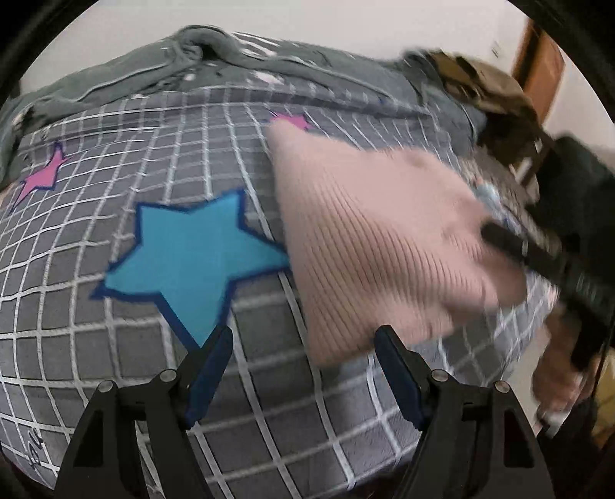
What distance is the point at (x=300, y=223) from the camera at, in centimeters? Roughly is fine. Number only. 14
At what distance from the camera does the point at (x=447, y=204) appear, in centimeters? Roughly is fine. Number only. 17
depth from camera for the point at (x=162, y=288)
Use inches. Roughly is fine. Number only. 5
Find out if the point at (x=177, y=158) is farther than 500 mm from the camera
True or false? false
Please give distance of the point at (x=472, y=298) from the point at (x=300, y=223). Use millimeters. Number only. 120
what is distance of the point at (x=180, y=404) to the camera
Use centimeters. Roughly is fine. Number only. 6
